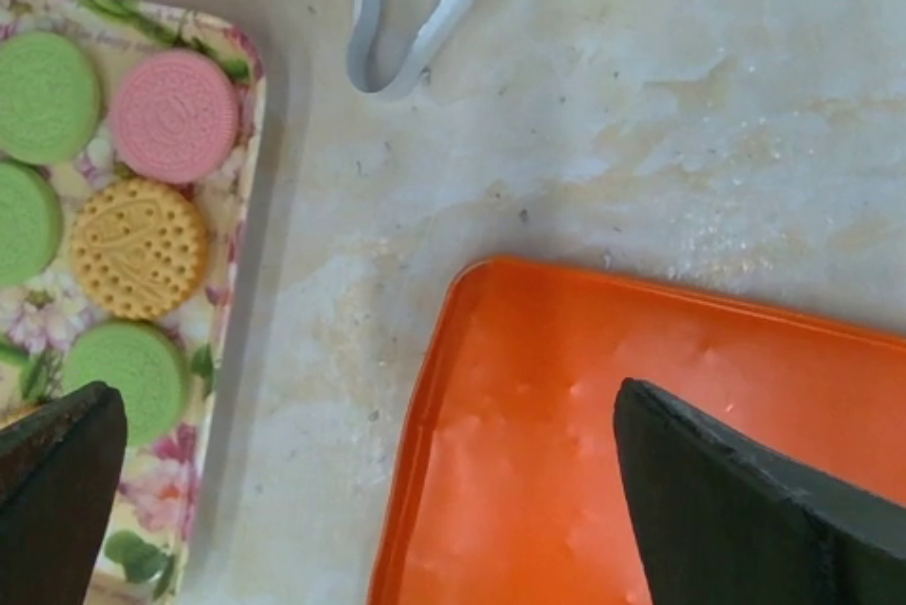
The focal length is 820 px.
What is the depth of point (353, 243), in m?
0.28
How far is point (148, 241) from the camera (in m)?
0.28
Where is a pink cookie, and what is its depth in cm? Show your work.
Pixel: (175, 107)
Opposite edges: (128, 164), (220, 71)
Span in the image = sqrt((220 - 128)^2 + (164 - 71)^2) = 131 px
Physical span: about 4.5 cm
Depth = focal length * physical span / span in the image = 820 * 4.5 / 131 = 28.2 cm
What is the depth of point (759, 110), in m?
0.25
